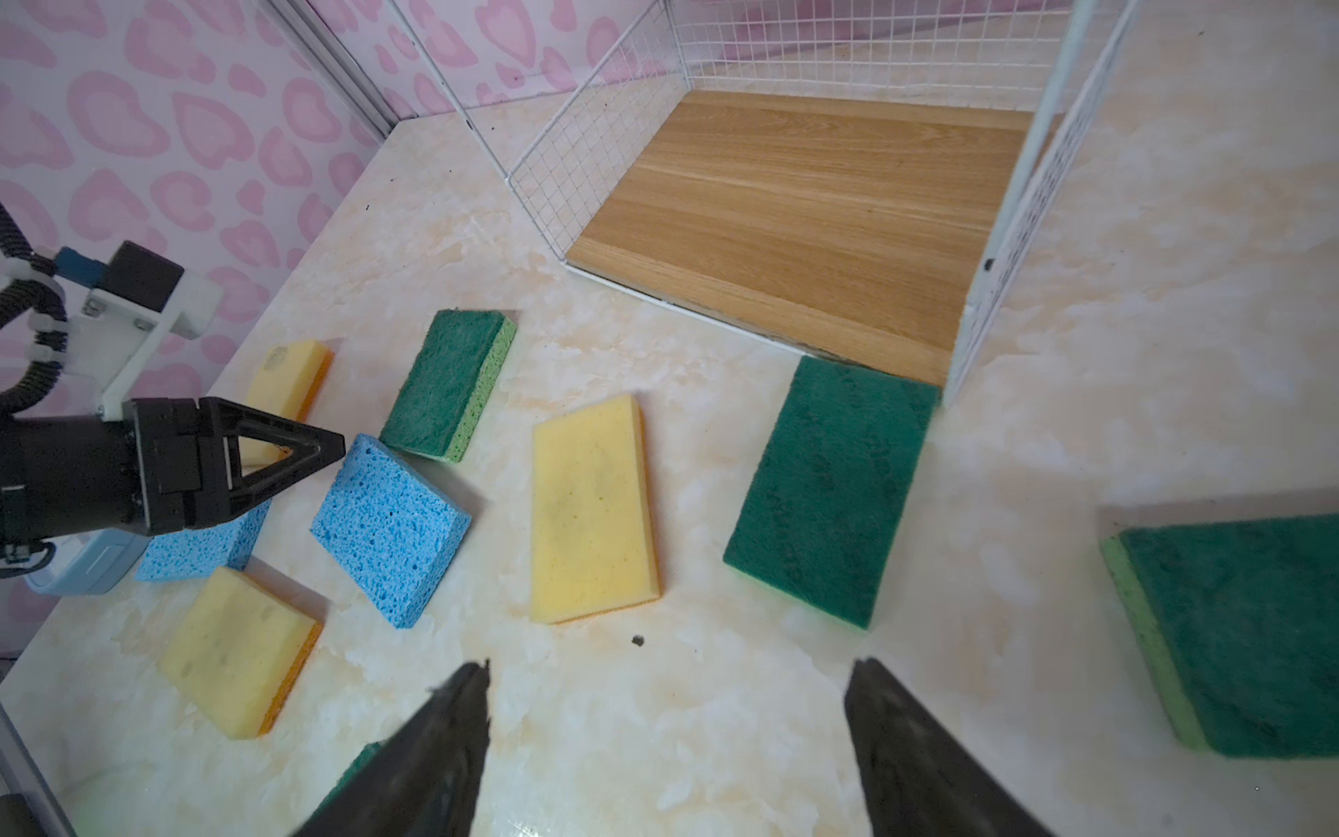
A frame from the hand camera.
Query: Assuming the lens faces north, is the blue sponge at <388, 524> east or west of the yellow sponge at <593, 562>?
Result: west
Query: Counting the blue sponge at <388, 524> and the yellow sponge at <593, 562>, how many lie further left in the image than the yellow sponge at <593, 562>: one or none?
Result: one
